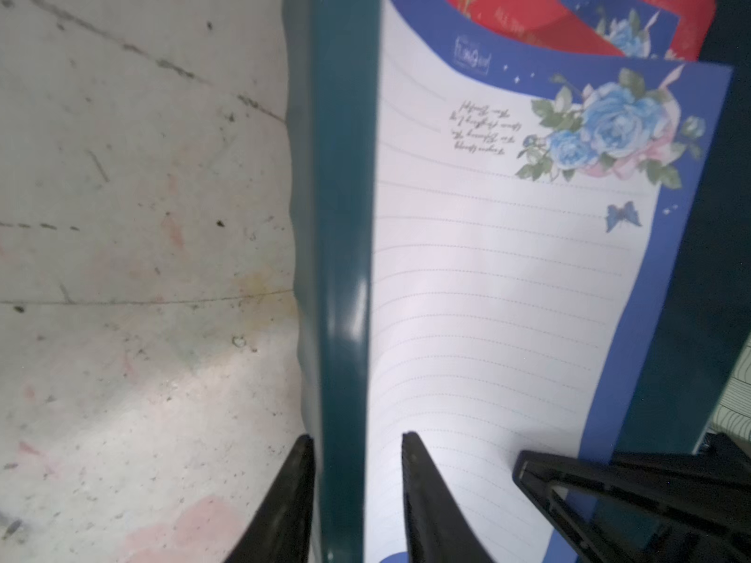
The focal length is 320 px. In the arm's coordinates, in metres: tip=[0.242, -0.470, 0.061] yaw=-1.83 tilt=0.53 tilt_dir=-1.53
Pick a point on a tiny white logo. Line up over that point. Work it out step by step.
Tiny white logo: pixel (472, 59)
Going straight down, the gripper lands at: (310, 375)
Error right in the image ≈ 0.053 m
Error up in the image ≈ 0.107 m
Image right, in the arm's axes = (cos(yaw), sin(yaw)) = (cos(-1.83), sin(-1.83)) = (-0.256, -0.967)
Image up, in the arm's axes = (-sin(yaw), cos(yaw)) = (0.967, -0.256)
Move = error right * image right + error up * image up = 0.053 * (-0.256, -0.967) + 0.107 * (0.967, -0.256) = (0.090, -0.079) m
New position = tip + move = (0.242, -0.470) + (0.090, -0.079) = (0.332, -0.549) m
Length of the move = sqrt(0.090^2 + (-0.079)^2) = 0.120 m
Lined up before moving (within 0.02 m)? 0.120 >= 0.02, so no
